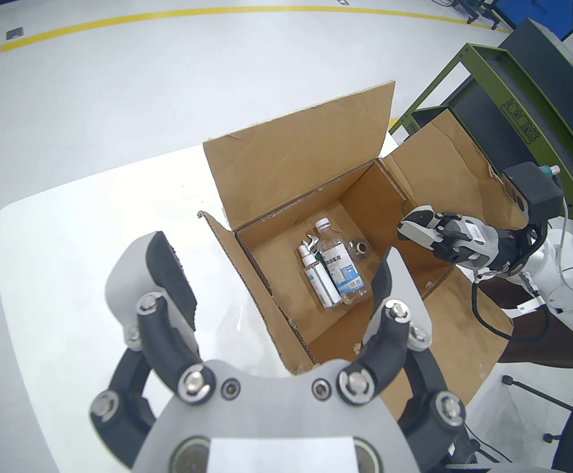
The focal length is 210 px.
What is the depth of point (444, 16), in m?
2.797
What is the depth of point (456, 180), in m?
0.333
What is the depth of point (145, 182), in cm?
44.1
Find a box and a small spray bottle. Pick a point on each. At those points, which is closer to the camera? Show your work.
Box: pixel (299, 168), depth ~ 29.4 cm
Small spray bottle: pixel (315, 271), depth ~ 43.0 cm
Comparison: 29.4 < 43.0
Closer to the camera: box
